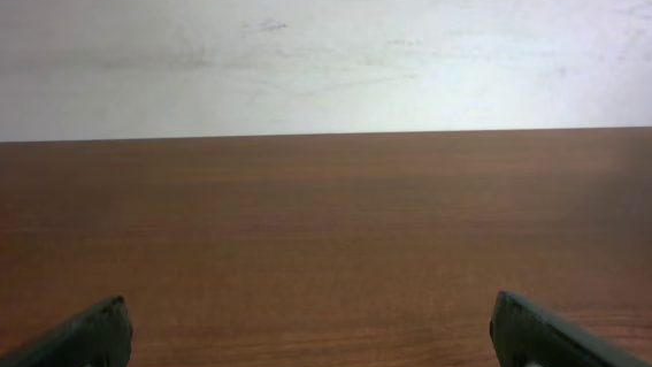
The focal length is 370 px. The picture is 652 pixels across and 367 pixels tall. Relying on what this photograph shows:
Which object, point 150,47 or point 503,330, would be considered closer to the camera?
point 503,330

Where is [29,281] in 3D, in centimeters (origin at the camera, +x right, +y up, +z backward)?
(-27.7, -9.1, -33.7)

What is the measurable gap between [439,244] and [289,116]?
0.336m

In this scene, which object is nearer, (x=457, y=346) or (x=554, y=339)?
(x=554, y=339)

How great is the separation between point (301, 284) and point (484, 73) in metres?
0.459

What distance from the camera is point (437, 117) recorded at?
0.627 metres

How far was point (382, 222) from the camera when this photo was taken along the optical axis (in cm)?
41.8

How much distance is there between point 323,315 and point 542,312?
0.245 m

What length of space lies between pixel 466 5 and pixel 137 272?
549 mm

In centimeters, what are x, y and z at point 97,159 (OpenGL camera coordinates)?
(-34.9, 3.7, -55.4)

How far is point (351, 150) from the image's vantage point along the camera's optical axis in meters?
0.578

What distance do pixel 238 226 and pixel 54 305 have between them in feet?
0.588

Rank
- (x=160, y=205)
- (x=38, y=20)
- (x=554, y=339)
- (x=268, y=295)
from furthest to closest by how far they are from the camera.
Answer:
(x=38, y=20) → (x=160, y=205) → (x=268, y=295) → (x=554, y=339)

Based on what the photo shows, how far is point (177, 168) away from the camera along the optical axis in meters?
0.528

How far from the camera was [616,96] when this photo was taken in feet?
2.047

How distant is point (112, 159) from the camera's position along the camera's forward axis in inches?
21.80

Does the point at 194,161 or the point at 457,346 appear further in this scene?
the point at 194,161

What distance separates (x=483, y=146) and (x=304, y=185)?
0.978ft

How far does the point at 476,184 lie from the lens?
488 millimetres

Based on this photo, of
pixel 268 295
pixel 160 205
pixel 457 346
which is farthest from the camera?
pixel 160 205

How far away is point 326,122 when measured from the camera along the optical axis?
24.44 inches

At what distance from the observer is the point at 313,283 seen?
337 mm

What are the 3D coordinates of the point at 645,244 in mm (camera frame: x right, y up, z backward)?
(324, -62, -385)
